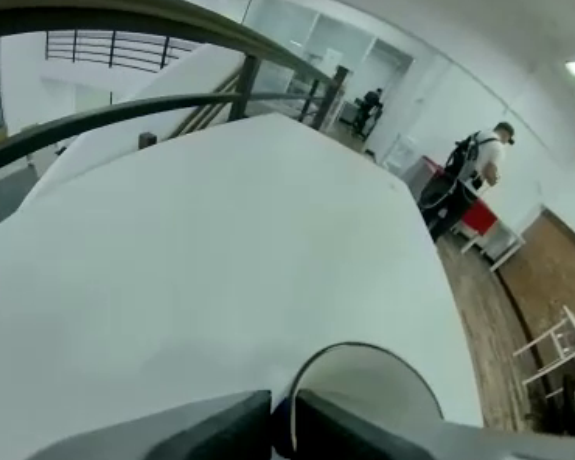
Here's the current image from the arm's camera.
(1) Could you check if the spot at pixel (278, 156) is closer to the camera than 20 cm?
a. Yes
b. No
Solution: b
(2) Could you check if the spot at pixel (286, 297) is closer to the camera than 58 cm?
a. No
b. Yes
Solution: b
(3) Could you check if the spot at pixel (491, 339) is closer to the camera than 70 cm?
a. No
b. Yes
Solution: a
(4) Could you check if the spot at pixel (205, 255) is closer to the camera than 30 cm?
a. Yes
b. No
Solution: a
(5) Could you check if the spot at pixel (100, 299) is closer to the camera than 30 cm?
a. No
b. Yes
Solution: b
